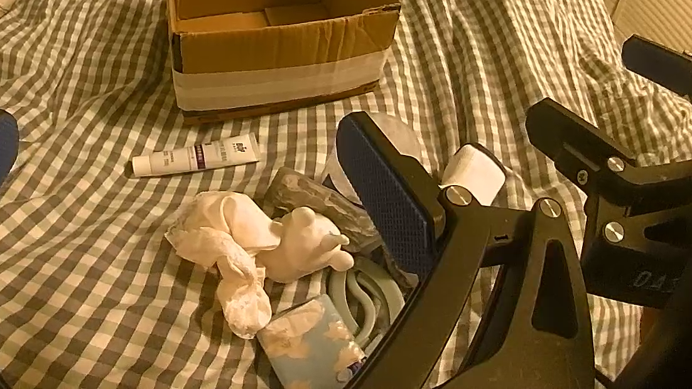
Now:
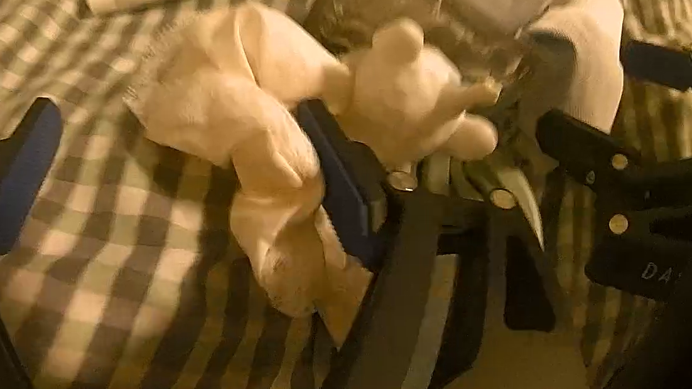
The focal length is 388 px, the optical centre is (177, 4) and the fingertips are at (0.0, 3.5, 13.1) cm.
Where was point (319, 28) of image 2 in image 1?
[271, 200]
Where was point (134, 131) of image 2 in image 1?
[168, 250]
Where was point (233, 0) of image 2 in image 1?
[225, 178]
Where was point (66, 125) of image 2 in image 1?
[127, 243]
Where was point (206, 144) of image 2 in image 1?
[202, 259]
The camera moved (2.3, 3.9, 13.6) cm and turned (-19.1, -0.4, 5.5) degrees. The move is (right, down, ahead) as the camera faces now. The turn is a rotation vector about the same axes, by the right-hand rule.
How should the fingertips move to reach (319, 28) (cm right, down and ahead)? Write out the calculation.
In image 1: (271, 200)
Lens distortion: too large to triangulate
Estimated depth ≈ 14.0 cm
Right of the camera ≈ 5.4 cm
Down from the camera ≈ 0.9 cm
Offset = (right, down, depth) - fingertips = (5.4, 0.9, 14.0) - (0.0, 3.5, 13.1) = (5.4, -2.6, 0.9) cm
Would the fingertips close on that exact spot? no
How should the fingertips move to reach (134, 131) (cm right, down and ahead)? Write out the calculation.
In image 1: (168, 250)
Lens distortion: too large to triangulate
Estimated depth ≈ 13.6 cm
Right of the camera ≈ -1.6 cm
Down from the camera ≈ 4.7 cm
Offset = (right, down, depth) - fingertips = (-1.6, 4.7, 13.6) - (0.0, 3.5, 13.1) = (-1.6, 1.2, 0.5) cm
Would the fingertips close on that exact spot? maybe
